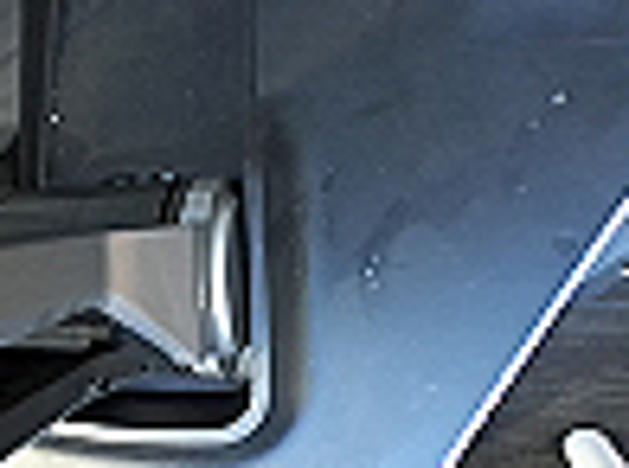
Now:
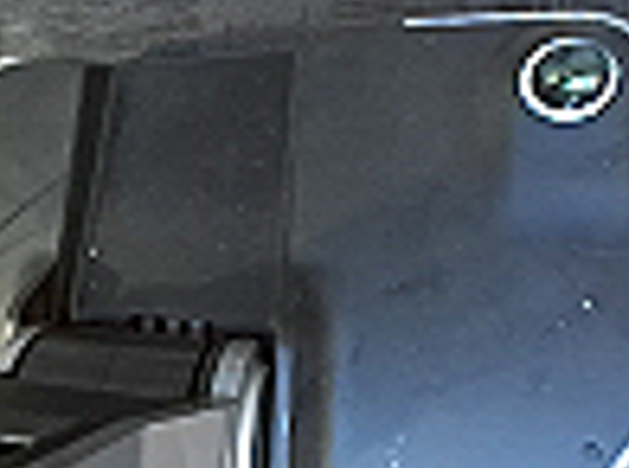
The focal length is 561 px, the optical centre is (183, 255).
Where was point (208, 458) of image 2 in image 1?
[180, 275]
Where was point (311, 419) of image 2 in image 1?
[286, 249]
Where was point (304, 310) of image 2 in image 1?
[274, 144]
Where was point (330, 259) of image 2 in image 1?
[297, 88]
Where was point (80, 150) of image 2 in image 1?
[29, 11]
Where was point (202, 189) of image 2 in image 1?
[161, 39]
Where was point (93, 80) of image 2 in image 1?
out of view
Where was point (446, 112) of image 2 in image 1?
out of view
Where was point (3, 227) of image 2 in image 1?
out of view
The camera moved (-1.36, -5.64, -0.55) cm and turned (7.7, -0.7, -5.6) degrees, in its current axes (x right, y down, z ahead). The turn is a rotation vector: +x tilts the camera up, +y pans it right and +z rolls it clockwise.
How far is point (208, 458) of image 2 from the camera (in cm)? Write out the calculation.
Same point in image 1: (180, 275)
Lens distortion: small
Corrected for the turn = (180, 275) rotated by (-7.7, 0.7, 5.6) degrees = (181, 351)
Disparity in y = 351 - 458 = -107 px
Pixels from centre = 351 - 255 = 96 px
Depth = (focal length * move down - pixels from centre * move ahead) / disparity = (561 * (-5.64) - 96 * (-0.55)) / (-107) = (-3164.04 - (-52.8)) / (-107) = -3111.24 / (-107) = 29.1 cm
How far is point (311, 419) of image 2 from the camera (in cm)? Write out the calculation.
Same point in image 1: (286, 249)
Lens distortion: small
Corrected for the turn = (286, 249) rotated by (-7.7, 0.7, 5.6) degrees = (290, 335)
Disparity in y = 335 - 419 = -84 px
Pixels from centre = 335 - 255 = 80 px
Depth = (focal length * move down - pixels from centre * move ahead) / disparity = (561 * (-5.64) - 80 * (-0.55)) / (-84) = (-3164.04 - (-44)) / (-84) = -3120.04 / (-84) = 37.1 cm
